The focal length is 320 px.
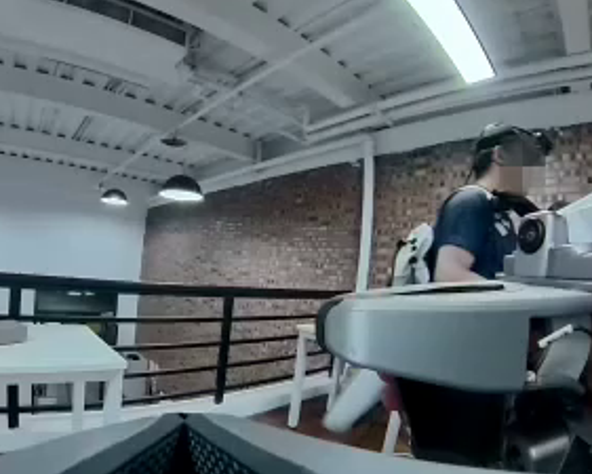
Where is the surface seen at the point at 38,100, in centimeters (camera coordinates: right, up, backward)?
(-258.2, 157.2, -251.2)

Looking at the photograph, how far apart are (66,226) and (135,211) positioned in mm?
1712

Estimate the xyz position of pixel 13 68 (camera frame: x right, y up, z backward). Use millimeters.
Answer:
(-2775, 1926, -2277)

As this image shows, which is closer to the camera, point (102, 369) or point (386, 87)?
point (102, 369)

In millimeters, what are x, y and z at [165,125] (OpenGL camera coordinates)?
(-1554, 1445, -3662)

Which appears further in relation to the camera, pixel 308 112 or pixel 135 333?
pixel 135 333

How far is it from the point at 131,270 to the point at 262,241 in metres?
4.06

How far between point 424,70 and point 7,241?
7.35 m

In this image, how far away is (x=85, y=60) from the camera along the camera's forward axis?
6.796ft

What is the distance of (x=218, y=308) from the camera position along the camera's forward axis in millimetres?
5143

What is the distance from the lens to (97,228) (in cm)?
616.2

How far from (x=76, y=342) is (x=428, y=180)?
3256 mm

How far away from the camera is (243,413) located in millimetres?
2311

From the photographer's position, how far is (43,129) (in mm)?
3946

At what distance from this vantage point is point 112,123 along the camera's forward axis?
4.04m

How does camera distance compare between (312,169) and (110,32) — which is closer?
(110,32)

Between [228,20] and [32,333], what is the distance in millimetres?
2283

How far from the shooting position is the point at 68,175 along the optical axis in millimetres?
5654

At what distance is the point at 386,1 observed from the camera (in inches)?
82.50

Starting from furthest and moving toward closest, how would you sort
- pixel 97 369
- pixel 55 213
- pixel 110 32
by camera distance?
pixel 55 213 > pixel 110 32 > pixel 97 369

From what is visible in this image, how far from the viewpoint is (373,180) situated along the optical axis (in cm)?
352.8

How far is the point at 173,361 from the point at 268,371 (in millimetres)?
2626

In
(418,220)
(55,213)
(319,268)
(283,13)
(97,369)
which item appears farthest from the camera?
(55,213)
